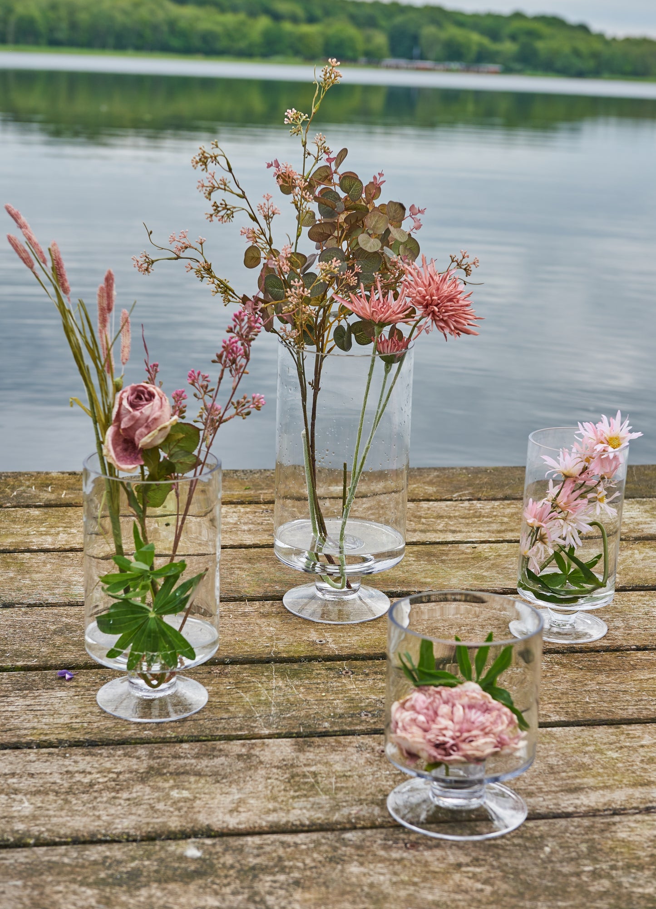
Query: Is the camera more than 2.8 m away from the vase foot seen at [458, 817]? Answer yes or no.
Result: no
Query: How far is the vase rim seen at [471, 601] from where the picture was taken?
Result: roughly 1.27 m
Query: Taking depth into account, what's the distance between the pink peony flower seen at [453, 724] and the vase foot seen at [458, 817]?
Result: roughly 0.11 m
